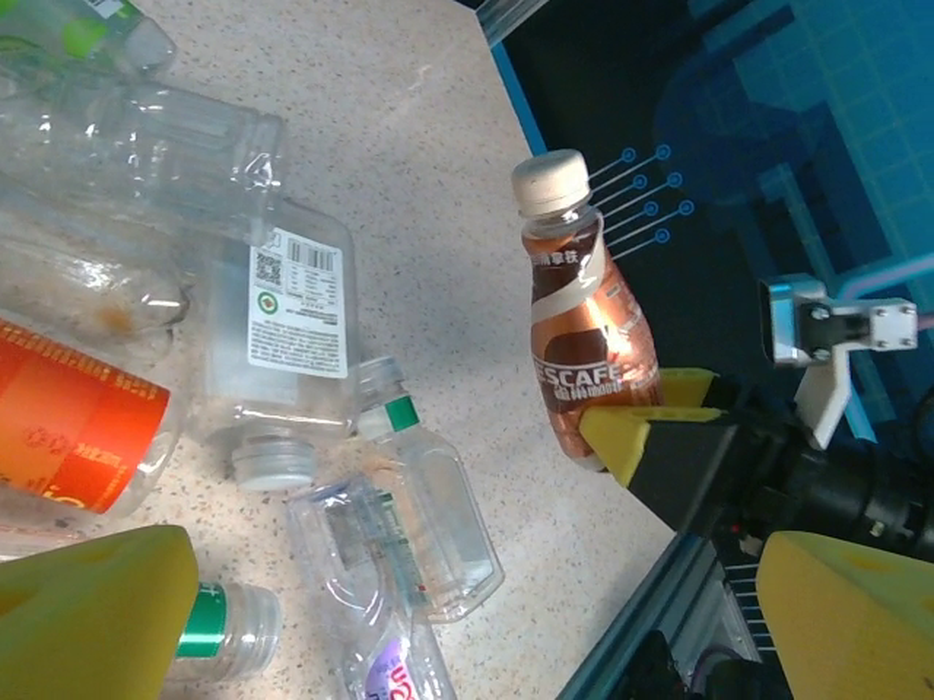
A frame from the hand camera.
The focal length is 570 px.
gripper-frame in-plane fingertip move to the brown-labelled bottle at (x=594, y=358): 6 cm to the right and 5 cm down.
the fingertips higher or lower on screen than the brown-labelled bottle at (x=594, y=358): Lower.
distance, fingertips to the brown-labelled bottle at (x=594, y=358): 19 cm.
